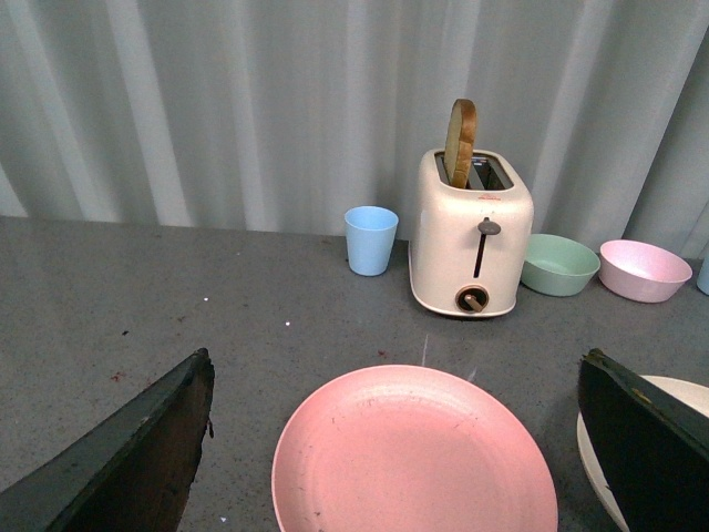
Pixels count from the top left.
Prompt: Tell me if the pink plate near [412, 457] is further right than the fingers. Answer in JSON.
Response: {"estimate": true}

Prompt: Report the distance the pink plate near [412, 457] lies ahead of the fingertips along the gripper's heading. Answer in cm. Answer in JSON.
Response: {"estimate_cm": 18.5}

